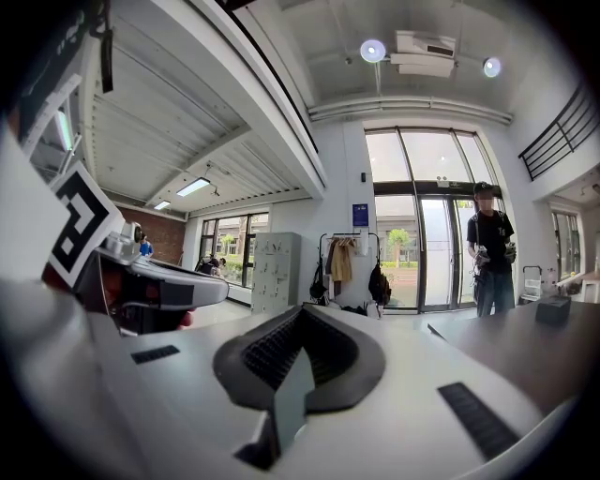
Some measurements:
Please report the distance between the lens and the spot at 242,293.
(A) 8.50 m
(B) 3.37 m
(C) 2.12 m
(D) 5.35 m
(B) 3.37 m
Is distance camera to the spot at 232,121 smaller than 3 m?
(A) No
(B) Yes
(B) Yes
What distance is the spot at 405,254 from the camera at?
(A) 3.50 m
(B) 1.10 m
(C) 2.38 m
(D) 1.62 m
(C) 2.38 m
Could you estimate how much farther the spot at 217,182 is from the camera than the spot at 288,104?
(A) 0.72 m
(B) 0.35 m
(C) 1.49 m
(C) 1.49 m
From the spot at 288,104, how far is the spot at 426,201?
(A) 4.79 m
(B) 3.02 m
(B) 3.02 m
